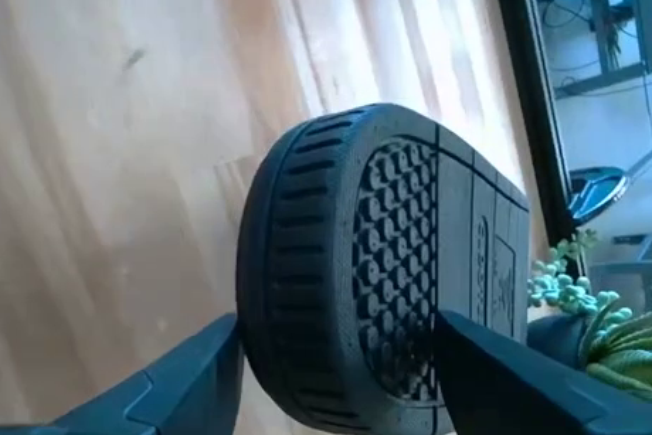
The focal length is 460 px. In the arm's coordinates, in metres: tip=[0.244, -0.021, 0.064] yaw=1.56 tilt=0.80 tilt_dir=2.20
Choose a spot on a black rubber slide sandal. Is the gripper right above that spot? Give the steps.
Black rubber slide sandal: at (386, 224)
Spot straight below the gripper: (345, 329)
Error right in the picture ≈ -0.001 m
Error up in the picture ≈ 0.023 m
Picture right, in the arm's axes = (cos(yaw), sin(yaw)) = (cos(1.56), sin(1.56)) = (0.011, 1.000)
Picture up, in the arm's axes = (-sin(yaw), cos(yaw)) = (-1.000, 0.011)
Move = error right * picture right + error up * picture up = -0.001 * (0.011, 1.000) + 0.023 * (-1.000, 0.011) = (-0.023, -0.001) m
Target = tip + move = (0.244, -0.021) + (-0.023, -0.001) = (0.221, -0.022) m
Distance to move = sqrt((-0.023)^2 + (-0.001)^2) = 0.023 m
Lined up (within 0.02 m)? 0.023 >= 0.02, so no
